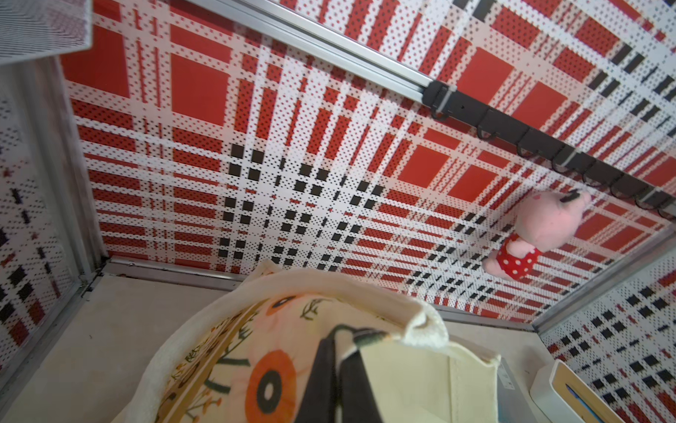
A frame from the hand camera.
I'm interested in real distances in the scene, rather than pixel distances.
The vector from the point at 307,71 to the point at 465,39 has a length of 8.2 inches.
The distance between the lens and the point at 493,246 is 24.4 inches.
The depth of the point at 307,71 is 12.9 inches.
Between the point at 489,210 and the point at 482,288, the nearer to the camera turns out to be the point at 489,210.
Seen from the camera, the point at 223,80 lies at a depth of 12.7 inches.
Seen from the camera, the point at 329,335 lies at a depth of 3.7 inches.
